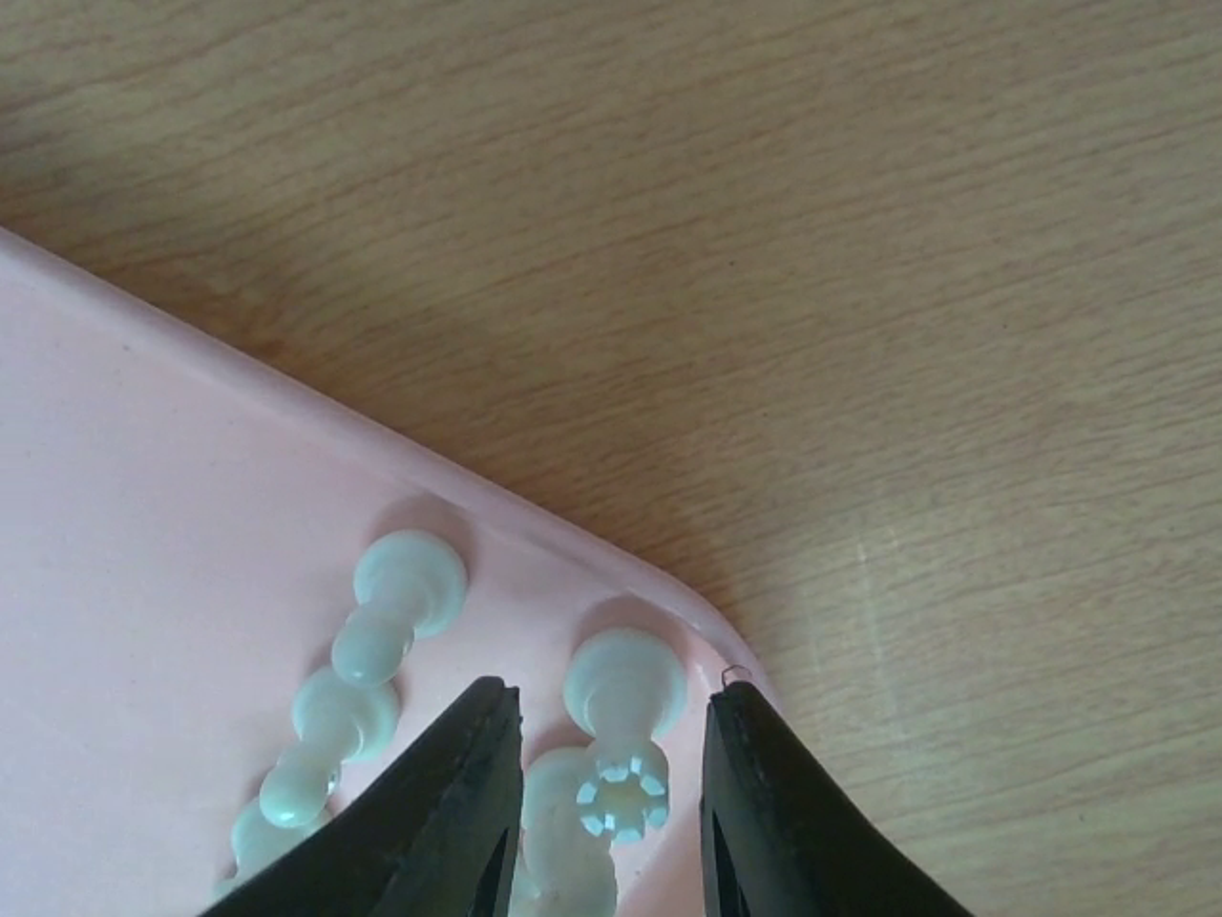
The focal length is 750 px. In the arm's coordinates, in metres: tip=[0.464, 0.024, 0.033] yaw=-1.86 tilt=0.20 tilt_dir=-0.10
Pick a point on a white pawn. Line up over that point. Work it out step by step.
White pawn: at (409, 581)
Where the gripper would land: (620, 722)
Error right in the picture ≈ -0.030 m
Error up in the picture ≈ 0.013 m
Picture right, in the arm's axes = (cos(yaw), sin(yaw)) = (cos(-1.86), sin(-1.86)) = (-0.285, -0.958)
Picture up, in the arm's axes = (-sin(yaw), cos(yaw)) = (0.958, -0.285)
Move = error right · picture right + error up · picture up = -0.030 · (-0.285, -0.958) + 0.013 · (0.958, -0.285) = (0.021, 0.025) m
New position = tip + move = (0.464, 0.024) + (0.021, 0.025) = (0.485, 0.049) m
Length of the move = √(0.021² + 0.025²) = 0.033 m
Already lined up (within 0.02 m)? 0.033 ≥ 0.02, so no
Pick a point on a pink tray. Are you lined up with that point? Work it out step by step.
Pink tray: at (193, 505)
Where the gripper would land: (620, 722)
Error right in the picture ≈ -0.062 m
Error up in the picture ≈ 0.023 m
Picture right, in the arm's axes = (cos(yaw), sin(yaw)) = (cos(-1.86), sin(-1.86)) = (-0.285, -0.958)
Picture up, in the arm's axes = (-sin(yaw), cos(yaw)) = (0.958, -0.285)
Move = error right · picture right + error up · picture up = -0.062 · (-0.285, -0.958) + 0.023 · (0.958, -0.285) = (0.040, 0.053) m
New position = tip + move = (0.464, 0.024) + (0.040, 0.053) = (0.504, 0.077) m
Length of the move = √(0.040² + 0.053²) = 0.066 m
Lined up (within 0.02 m)? 0.066 ≥ 0.02, so no
